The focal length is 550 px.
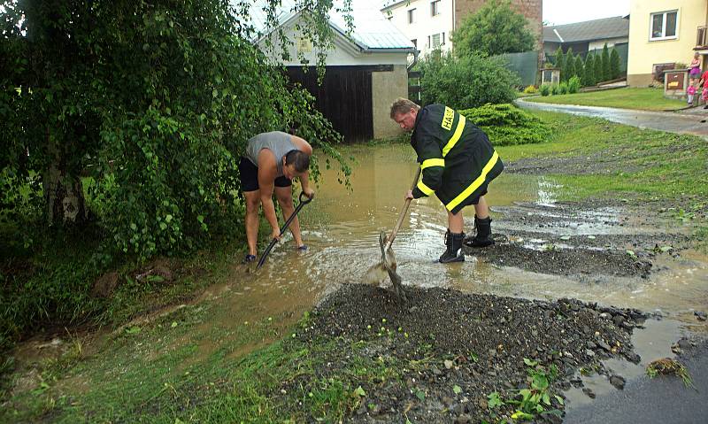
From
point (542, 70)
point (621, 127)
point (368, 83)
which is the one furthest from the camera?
point (542, 70)

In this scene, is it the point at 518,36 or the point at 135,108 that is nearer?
the point at 135,108

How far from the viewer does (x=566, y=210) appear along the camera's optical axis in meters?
7.28

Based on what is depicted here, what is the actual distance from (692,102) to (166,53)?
16975 mm

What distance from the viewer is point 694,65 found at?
18.4 metres

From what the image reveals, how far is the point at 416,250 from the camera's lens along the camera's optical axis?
610 cm

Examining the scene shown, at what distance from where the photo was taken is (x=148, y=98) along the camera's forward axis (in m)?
5.09

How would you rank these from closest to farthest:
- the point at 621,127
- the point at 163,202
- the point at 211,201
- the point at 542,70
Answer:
the point at 163,202
the point at 211,201
the point at 621,127
the point at 542,70

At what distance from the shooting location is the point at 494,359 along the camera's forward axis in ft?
11.6

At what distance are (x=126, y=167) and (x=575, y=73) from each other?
100 feet

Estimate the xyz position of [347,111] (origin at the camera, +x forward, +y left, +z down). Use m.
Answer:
(16.30, 0.20, -2.94)

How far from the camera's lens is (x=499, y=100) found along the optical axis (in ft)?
56.9

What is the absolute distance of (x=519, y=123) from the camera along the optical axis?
14711 millimetres

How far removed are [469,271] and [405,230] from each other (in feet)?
5.89

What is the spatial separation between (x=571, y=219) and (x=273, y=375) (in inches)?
185

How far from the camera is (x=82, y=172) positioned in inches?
240

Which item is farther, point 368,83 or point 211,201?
point 368,83

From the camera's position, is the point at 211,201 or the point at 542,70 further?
the point at 542,70

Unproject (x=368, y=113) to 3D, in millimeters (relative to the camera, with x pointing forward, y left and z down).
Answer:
(16516, -435, -2928)

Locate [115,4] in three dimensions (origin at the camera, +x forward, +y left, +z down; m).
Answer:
(4.75, 2.04, -1.77)

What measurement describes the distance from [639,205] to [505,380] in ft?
15.6

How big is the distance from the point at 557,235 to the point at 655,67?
2333 cm

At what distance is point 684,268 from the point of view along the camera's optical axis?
15.9 feet
